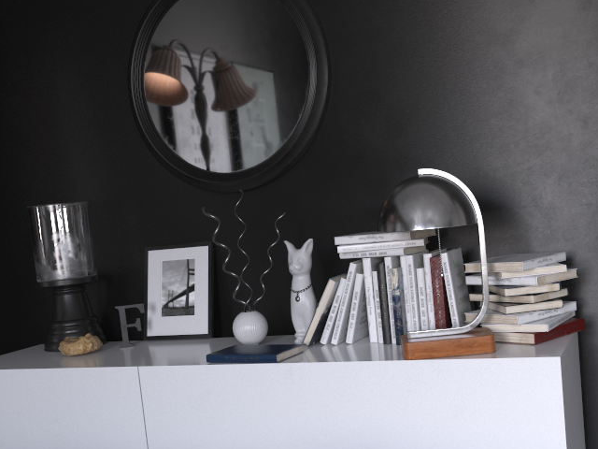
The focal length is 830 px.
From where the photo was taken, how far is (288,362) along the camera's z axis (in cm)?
274

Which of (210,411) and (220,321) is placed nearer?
(210,411)

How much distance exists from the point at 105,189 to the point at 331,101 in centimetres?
114

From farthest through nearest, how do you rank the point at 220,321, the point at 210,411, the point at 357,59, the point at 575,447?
1. the point at 220,321
2. the point at 357,59
3. the point at 210,411
4. the point at 575,447

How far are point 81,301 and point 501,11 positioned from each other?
208 cm

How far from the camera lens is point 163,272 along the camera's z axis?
362 cm

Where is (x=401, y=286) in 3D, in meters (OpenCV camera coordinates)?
(0.36, 0.22, 2.87)

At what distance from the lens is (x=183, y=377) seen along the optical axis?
2.89 meters

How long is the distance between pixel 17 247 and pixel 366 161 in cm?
179

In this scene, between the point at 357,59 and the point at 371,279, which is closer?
the point at 371,279

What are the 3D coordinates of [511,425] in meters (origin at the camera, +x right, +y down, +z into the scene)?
(0.64, 0.60, 2.44)

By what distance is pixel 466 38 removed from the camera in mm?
3085

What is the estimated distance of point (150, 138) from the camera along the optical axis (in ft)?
11.8

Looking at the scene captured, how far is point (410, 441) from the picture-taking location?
2.57 m

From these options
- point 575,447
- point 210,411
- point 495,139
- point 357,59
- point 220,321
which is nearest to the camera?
point 575,447

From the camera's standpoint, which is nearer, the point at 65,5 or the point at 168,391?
the point at 168,391

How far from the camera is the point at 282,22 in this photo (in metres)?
3.34

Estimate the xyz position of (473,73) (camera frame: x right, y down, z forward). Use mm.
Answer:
(643, -554, 3082)

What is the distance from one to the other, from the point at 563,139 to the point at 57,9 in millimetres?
2275

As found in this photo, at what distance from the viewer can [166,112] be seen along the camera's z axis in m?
3.58

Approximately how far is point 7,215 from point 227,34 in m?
1.42

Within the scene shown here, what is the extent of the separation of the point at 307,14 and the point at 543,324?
4.96 ft

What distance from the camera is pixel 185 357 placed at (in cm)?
305
